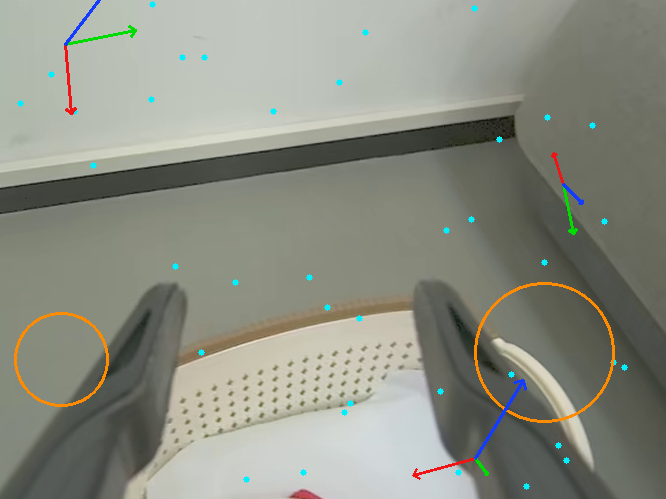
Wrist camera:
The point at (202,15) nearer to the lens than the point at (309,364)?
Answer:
nope
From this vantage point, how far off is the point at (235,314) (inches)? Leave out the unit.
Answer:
23.5
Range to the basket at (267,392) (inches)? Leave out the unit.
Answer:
18.2
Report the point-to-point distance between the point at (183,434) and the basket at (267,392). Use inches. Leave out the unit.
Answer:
3.0
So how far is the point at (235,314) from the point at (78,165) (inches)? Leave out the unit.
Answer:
10.0
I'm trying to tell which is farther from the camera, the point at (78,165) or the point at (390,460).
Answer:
point at (78,165)
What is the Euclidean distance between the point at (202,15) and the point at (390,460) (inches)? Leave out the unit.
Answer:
18.0
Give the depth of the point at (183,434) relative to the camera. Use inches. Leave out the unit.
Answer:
17.4
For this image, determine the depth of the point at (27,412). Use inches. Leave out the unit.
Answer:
19.7
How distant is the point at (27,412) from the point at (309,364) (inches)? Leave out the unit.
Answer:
10.8
